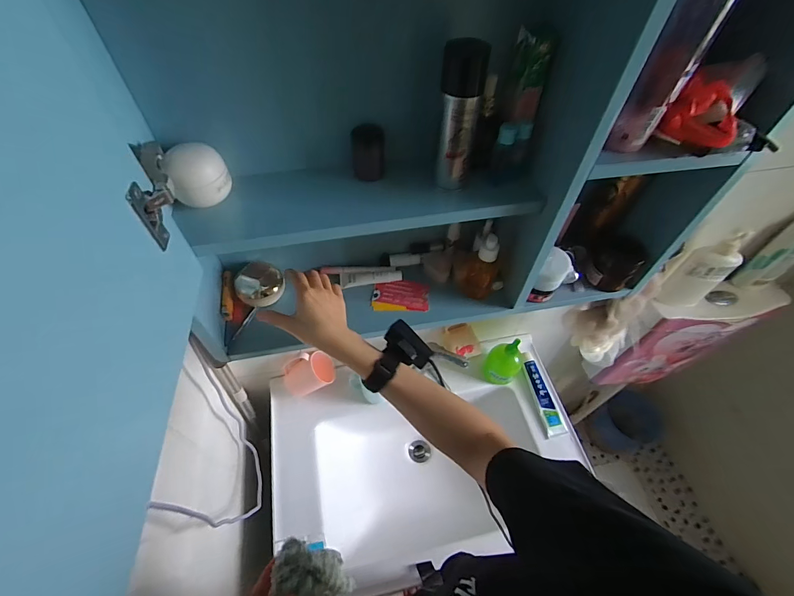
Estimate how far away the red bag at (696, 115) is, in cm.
37.6
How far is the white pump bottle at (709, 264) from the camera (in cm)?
79.7
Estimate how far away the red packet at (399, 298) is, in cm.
61.3
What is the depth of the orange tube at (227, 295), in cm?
56.4
